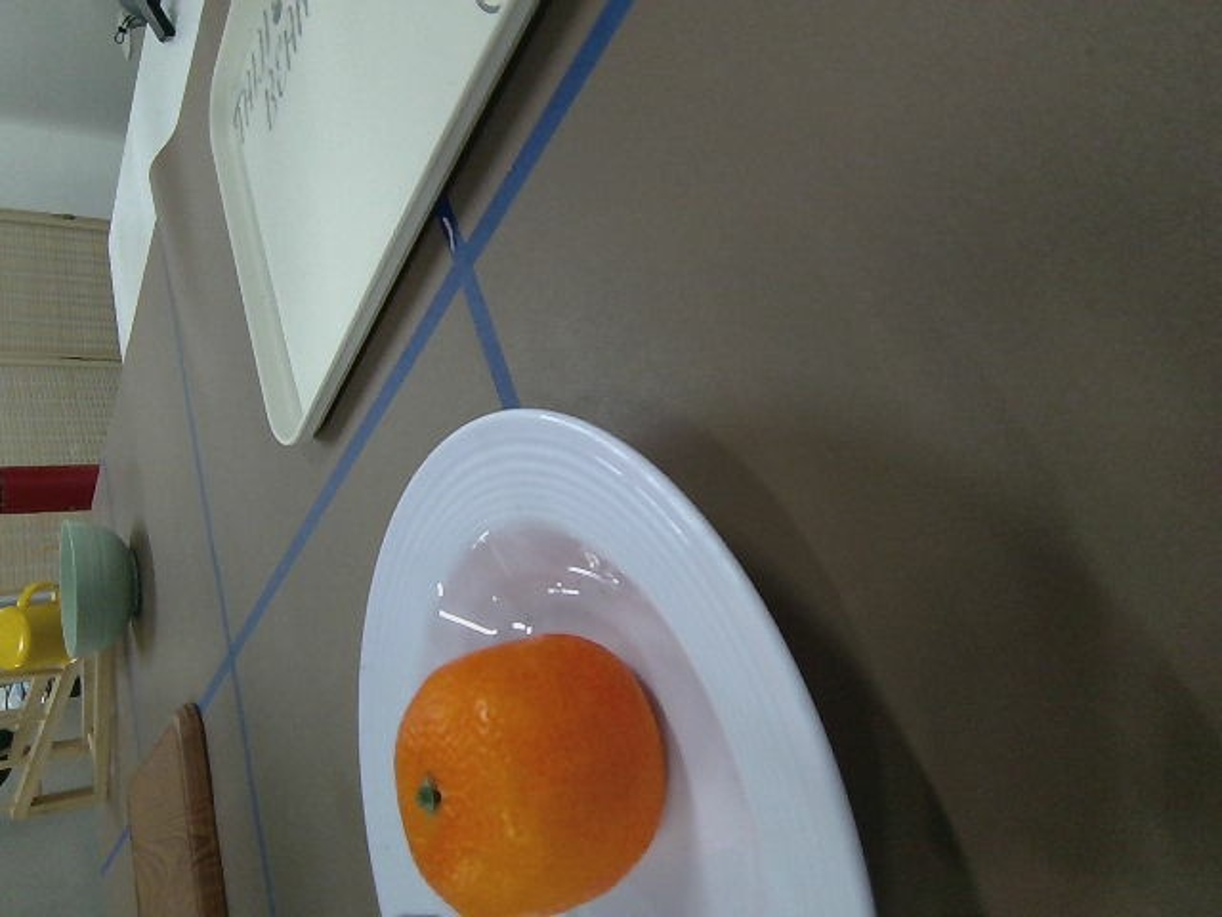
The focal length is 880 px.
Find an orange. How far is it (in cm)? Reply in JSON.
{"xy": [527, 749], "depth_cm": 20.4}
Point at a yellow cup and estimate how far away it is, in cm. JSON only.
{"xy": [31, 631], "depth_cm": 92.5}
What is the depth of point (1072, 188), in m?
0.151
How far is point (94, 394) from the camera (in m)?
2.081
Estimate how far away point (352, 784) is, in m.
0.429
